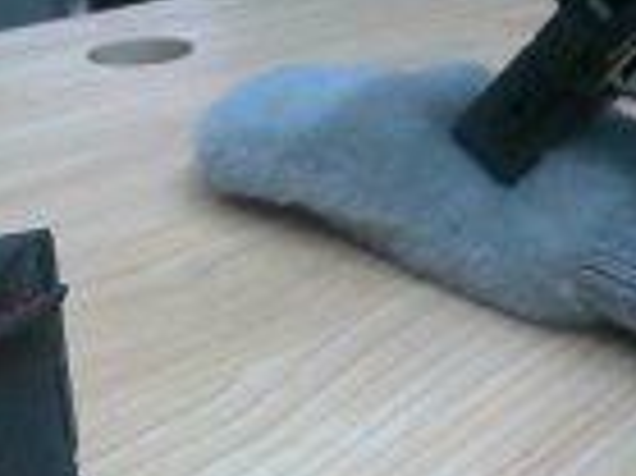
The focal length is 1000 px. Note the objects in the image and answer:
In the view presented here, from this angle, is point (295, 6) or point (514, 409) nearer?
point (514, 409)

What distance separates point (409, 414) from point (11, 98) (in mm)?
279

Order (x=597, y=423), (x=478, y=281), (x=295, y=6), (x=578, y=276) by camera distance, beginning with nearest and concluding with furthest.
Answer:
(x=597, y=423)
(x=578, y=276)
(x=478, y=281)
(x=295, y=6)

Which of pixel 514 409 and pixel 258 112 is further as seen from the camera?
pixel 258 112

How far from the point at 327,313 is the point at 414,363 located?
0.108 feet

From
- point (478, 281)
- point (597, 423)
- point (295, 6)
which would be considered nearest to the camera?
point (597, 423)

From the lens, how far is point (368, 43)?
49.3cm

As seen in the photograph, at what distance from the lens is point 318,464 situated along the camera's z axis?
208 mm

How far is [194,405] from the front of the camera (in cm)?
23.0

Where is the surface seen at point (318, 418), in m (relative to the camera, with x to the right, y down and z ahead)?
(0.001, 0.040, 0.222)

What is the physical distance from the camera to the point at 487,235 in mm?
255

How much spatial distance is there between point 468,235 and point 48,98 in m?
0.239

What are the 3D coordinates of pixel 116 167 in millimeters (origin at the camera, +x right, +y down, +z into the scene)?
(-70, -25, 364)

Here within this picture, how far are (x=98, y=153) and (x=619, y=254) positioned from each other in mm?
212

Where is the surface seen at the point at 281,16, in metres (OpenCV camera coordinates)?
(-0.018, -0.121, 0.550)

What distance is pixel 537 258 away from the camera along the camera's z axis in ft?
0.801

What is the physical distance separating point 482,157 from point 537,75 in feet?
0.104

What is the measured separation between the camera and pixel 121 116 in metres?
0.411

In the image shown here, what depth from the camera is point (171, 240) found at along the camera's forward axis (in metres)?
0.306

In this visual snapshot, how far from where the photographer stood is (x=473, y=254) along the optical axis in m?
0.258

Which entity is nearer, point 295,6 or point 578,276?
point 578,276

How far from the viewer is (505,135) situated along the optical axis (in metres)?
0.251

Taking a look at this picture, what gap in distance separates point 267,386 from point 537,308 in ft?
0.232
